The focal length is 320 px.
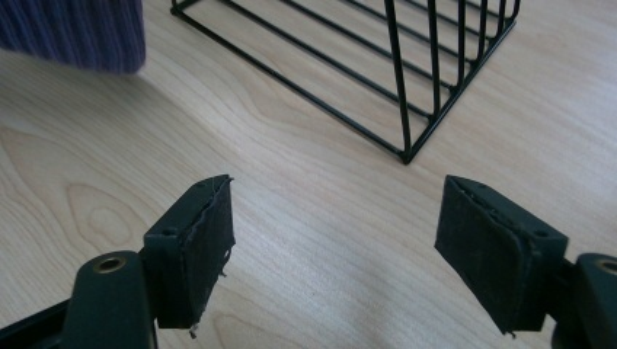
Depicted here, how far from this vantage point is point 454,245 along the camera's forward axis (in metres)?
0.09

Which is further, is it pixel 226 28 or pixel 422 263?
pixel 226 28

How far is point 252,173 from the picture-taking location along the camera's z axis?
0.16 m

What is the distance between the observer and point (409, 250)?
0.480ft

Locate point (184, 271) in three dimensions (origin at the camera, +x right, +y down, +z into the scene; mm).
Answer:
(-26, 20, 65)

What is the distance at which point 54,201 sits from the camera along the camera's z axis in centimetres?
15.0

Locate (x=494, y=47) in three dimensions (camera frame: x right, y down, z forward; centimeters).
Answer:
(12.8, -8.7, 21.6)

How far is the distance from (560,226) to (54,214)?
0.802ft

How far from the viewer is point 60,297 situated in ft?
0.42

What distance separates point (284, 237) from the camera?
0.15 meters

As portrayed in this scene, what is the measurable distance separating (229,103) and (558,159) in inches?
7.44

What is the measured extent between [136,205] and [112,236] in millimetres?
17

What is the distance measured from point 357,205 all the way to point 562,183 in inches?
4.46

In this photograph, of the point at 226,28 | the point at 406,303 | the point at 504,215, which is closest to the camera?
the point at 504,215

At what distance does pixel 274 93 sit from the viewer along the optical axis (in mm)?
189

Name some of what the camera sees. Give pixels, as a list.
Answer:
- wire rack (406,66)

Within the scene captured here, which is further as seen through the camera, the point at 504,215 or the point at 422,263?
the point at 422,263

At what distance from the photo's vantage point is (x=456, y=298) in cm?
13.7
